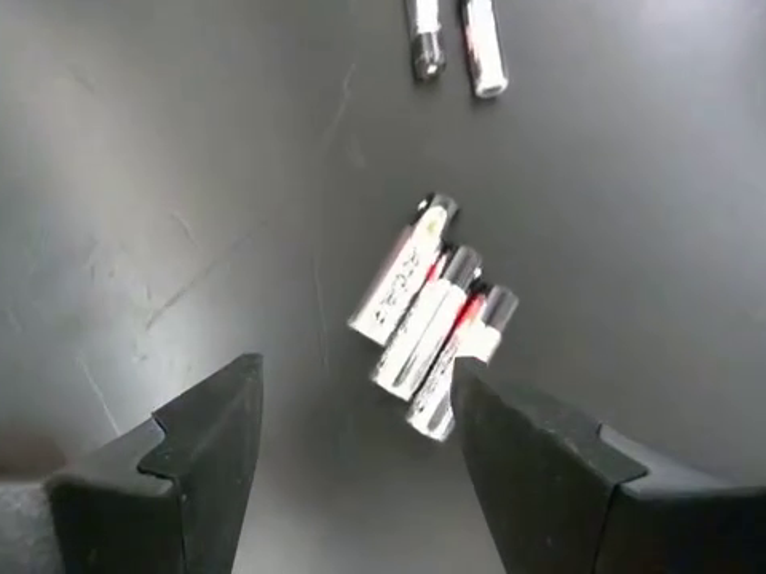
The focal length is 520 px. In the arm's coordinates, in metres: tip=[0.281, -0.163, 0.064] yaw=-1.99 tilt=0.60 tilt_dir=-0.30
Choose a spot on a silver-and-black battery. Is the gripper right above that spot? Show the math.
Silver-and-black battery: at (415, 252)
Where the gripper would land: (361, 398)
Error right in the image: about 0.020 m
Error up in the image: about 0.048 m
Image right, in the arm's axes = (cos(yaw), sin(yaw)) = (cos(-1.99), sin(-1.99)) = (-0.407, -0.913)
Image up, in the arm's axes = (-sin(yaw), cos(yaw)) = (0.913, -0.407)
Move = error right * image right + error up * image up = 0.020 * (-0.407, -0.913) + 0.048 * (0.913, -0.407) = (0.036, -0.038) m
Target = tip + move = (0.281, -0.163) + (0.036, -0.038) = (0.317, -0.201) m
Length of the move = sqrt(0.036^2 + (-0.038)^2) = 0.052 m
Lined up (within 0.02 m)? 0.052 >= 0.02, so no
